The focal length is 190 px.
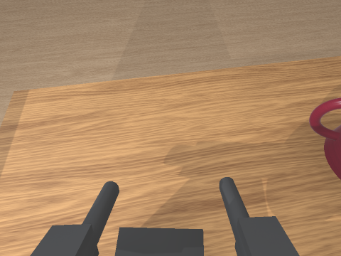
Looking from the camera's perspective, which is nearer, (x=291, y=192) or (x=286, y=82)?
(x=291, y=192)

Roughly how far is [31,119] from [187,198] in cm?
21.4

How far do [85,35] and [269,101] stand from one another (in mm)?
1641

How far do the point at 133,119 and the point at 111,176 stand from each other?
0.240 feet

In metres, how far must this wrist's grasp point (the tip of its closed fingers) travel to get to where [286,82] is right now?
0.22

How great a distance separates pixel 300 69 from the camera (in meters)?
0.27

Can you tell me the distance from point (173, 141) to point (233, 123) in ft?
0.26

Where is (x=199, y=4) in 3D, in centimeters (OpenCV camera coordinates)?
(26.0, -107.8, 166.4)

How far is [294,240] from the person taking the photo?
166 mm

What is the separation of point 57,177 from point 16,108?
12.2 centimetres

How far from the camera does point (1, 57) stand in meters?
1.45

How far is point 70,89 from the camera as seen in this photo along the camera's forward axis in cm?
27.3

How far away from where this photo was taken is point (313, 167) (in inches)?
7.72

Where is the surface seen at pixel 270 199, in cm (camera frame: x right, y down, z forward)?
(10.0, 7.2, 18.4)

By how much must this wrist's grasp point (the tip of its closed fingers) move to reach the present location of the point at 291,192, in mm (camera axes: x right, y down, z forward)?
(123, 17, 29)

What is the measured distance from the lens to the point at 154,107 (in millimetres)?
249

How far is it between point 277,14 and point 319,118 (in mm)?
1811

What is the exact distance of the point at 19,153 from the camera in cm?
23.0

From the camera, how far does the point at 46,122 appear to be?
0.25 meters

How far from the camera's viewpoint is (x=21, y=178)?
0.21m

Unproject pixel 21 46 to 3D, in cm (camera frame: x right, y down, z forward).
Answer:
(-109.0, -60.1, 149.9)
